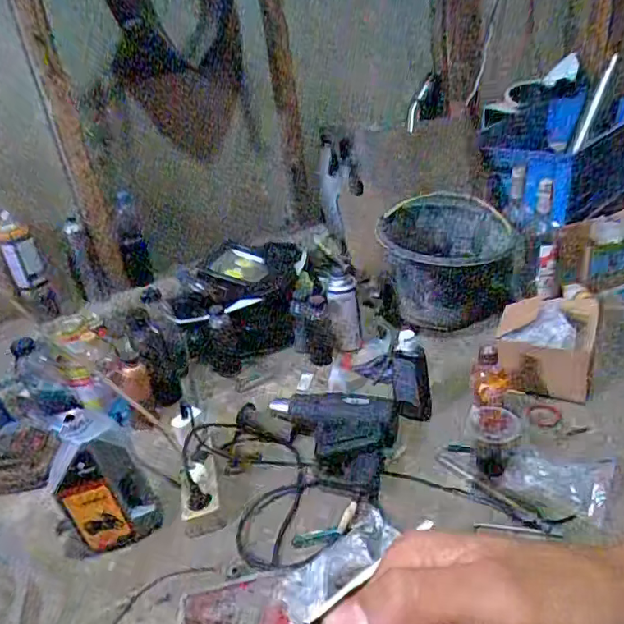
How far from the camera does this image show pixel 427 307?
1115mm

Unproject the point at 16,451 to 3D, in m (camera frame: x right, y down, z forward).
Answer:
(-0.504, 0.239, 0.897)

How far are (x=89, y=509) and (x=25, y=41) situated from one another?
86.1 centimetres

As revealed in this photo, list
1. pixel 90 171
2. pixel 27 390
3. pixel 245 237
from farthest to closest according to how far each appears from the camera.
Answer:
1. pixel 245 237
2. pixel 90 171
3. pixel 27 390

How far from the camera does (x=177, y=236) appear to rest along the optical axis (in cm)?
138.2

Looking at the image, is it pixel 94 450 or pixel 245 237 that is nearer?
pixel 94 450

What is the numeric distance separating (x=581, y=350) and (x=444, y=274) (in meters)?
0.277

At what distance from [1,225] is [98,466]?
0.693 meters

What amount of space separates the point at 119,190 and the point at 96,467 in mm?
714

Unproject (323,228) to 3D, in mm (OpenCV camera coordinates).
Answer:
(33, -228, 1438)

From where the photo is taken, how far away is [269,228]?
1443mm

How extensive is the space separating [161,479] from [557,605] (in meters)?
0.801

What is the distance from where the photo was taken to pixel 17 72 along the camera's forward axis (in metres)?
1.028

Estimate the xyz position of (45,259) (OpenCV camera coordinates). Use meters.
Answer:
(-0.608, -0.121, 1.197)

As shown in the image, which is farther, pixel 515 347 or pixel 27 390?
pixel 27 390

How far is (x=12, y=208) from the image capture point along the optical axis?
1.136 metres

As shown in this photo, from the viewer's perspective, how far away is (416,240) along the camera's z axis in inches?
47.30

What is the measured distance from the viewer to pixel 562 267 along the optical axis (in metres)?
1.082

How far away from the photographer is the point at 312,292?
41.76 inches

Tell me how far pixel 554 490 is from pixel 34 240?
3.688ft

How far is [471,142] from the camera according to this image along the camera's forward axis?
1.207 meters

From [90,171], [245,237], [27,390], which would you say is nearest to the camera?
[27,390]

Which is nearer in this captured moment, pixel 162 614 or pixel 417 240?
pixel 162 614
